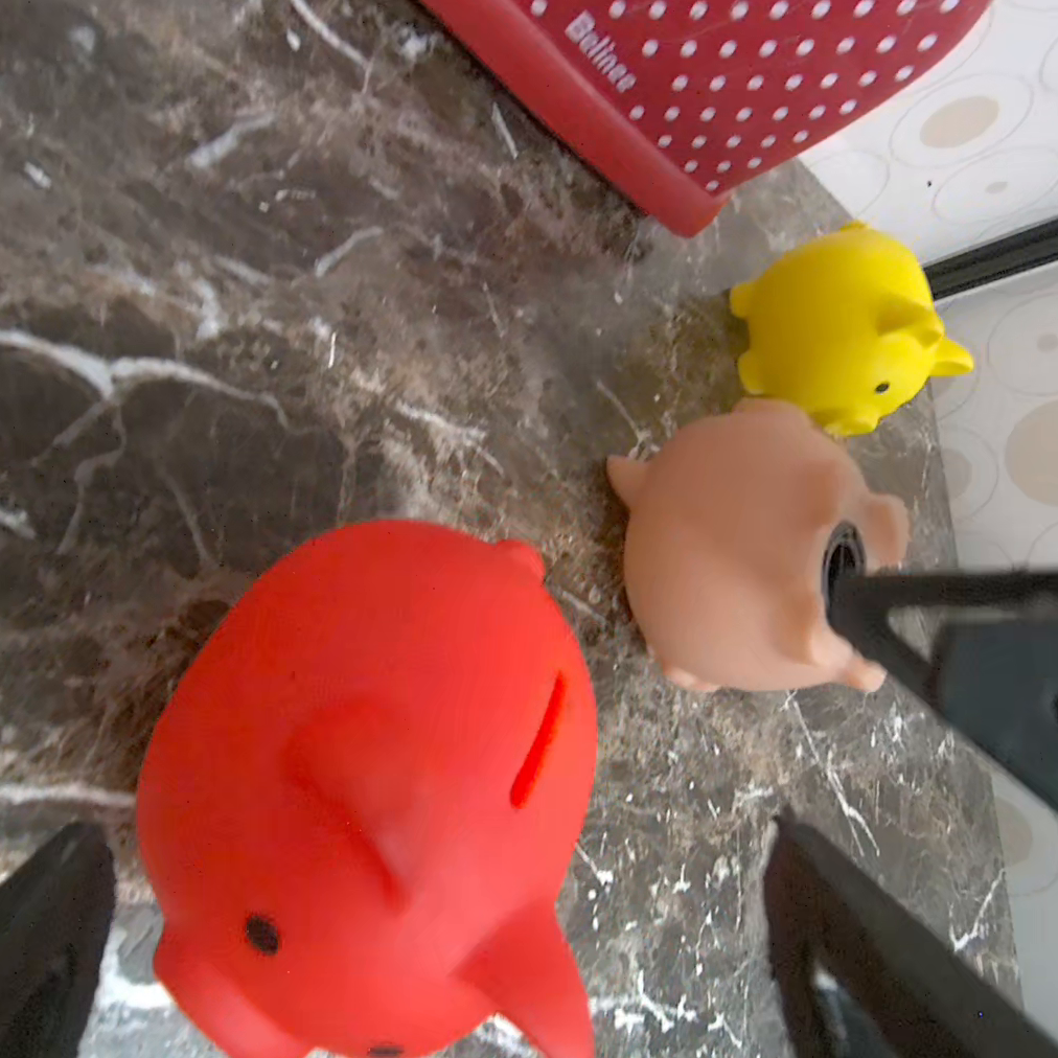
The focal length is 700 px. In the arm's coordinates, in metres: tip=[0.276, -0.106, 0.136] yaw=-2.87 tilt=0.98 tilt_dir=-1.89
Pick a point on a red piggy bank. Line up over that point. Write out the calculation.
Red piggy bank: pixel (365, 782)
Where the gripper would land: (277, 818)
Gap right in the picture: about 0.009 m
Gap up in the picture: about 0.007 m
Picture right, in the arm's axes = (cos(yaw), sin(yaw)) = (cos(-2.87), sin(-2.87)) = (-0.963, -0.268)
Picture up, in the arm's axes = (-sin(yaw), cos(yaw)) = (0.268, -0.963)
Move = gap right * picture right + gap up * picture up = 0.009 * (-0.963, -0.268) + 0.007 * (0.268, -0.963) = (-0.007, -0.009) m
New position = tip + move = (0.276, -0.106) + (-0.007, -0.009) = (0.269, -0.115) m
Distance to move = sqrt((-0.007)^2 + (-0.009)^2) = 0.011 m
Lined up already (within 0.02 m)? 0.011 < 0.02, so yes
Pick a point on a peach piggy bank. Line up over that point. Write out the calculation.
Peach piggy bank: pixel (755, 515)
Where the gripper would land: (277, 818)
Gap right in the picture: about 0.209 m
Gap up in the picture: about 0.083 m
Picture right, in the arm's axes = (cos(yaw), sin(yaw)) = (cos(-2.87), sin(-2.87)) = (-0.963, -0.268)
Picture up, in the arm's axes = (-sin(yaw), cos(yaw)) = (0.268, -0.963)
Move = gap right * picture right + gap up * picture up = 0.209 * (-0.963, -0.268) + 0.083 * (0.268, -0.963) = (-0.179, -0.136) m
New position = tip + move = (0.276, -0.106) + (-0.179, -0.136) = (0.097, -0.242) m
Distance to move = sqrt((-0.179)^2 + (-0.136)^2) = 0.225 m
Lined up already (within 0.02 m)? 0.225 >= 0.02, so no
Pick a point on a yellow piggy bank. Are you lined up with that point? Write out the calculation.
Yellow piggy bank: pixel (853, 342)
Where the gripper would land: (277, 818)
Gap right in the picture: about 0.358 m
Gap up in the picture: about 0.201 m
Picture right, in the arm's axes = (cos(yaw), sin(yaw)) = (cos(-2.87), sin(-2.87)) = (-0.963, -0.268)
Picture up, in the arm's axes = (-sin(yaw), cos(yaw)) = (0.268, -0.963)
Move = gap right * picture right + gap up * picture up = 0.358 * (-0.963, -0.268) + 0.201 * (0.268, -0.963) = (-0.291, -0.290) m
New position = tip + move = (0.276, -0.106) + (-0.291, -0.290) = (-0.015, -0.396) m
Distance to move = sqrt((-0.291)^2 + (-0.290)^2) = 0.411 m
Lined up (within 0.02 m)? 0.411 >= 0.02, so no
